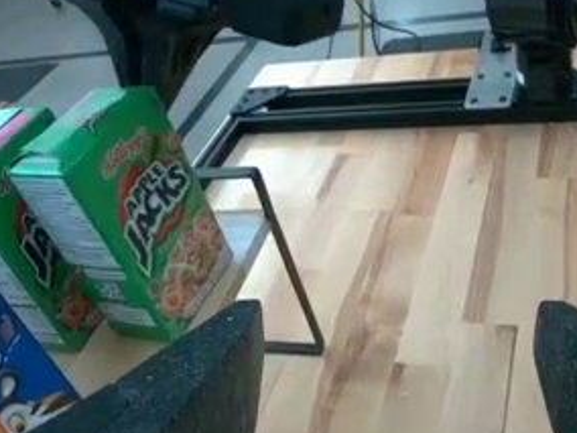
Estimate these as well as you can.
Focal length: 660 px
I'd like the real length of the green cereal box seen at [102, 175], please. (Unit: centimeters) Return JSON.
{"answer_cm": 12.6}
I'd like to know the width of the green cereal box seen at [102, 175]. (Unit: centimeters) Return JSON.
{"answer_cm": 7.9}
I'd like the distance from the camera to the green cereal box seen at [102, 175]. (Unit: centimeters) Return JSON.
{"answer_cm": 31.1}
